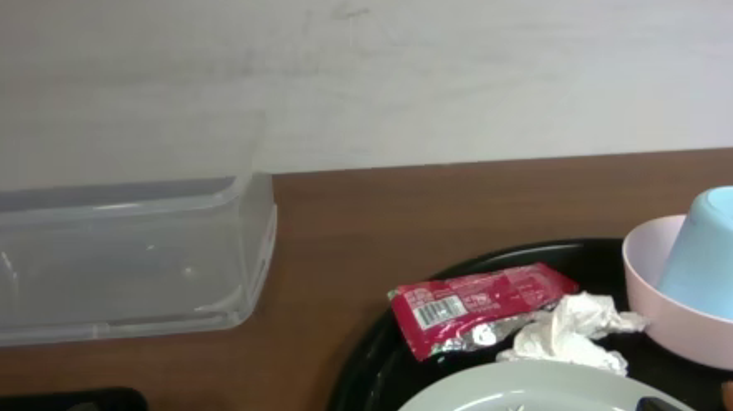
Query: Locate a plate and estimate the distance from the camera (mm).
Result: column 504, row 406, 294mm
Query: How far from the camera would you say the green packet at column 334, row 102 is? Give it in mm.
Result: not in this picture
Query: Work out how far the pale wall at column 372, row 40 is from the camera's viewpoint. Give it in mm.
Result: 568
